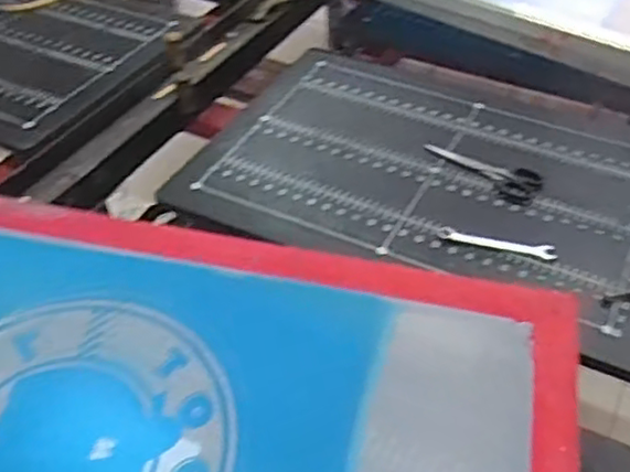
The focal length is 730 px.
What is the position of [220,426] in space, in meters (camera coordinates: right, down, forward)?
(-0.076, 0.153, 0.589)

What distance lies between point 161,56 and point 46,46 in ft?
0.714

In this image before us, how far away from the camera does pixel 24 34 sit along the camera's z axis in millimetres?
1220

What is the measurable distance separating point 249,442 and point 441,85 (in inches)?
26.70

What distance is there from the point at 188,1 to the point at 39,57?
1.075 ft

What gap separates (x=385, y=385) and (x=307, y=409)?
0.279ft

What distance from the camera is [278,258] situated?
70.5cm

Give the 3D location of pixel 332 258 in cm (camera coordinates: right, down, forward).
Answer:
(1.7, 2.2, 70.1)

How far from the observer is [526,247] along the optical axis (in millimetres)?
804

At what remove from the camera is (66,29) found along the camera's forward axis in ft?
4.007

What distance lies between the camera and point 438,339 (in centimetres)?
64.3

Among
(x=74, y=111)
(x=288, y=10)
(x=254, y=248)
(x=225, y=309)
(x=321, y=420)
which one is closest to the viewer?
(x=321, y=420)

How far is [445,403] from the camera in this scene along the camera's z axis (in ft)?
2.079

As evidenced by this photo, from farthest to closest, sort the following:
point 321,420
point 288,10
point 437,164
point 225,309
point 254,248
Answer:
point 288,10
point 437,164
point 254,248
point 225,309
point 321,420

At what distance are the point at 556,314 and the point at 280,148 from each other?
0.453 m

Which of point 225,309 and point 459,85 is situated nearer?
point 225,309

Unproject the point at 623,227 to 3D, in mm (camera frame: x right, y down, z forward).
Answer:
(360, -10, 828)

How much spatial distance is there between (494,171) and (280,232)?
288 millimetres

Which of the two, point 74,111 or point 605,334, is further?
point 74,111

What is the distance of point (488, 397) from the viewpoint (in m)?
0.629

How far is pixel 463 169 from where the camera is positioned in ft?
3.005

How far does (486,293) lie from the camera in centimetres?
67.1
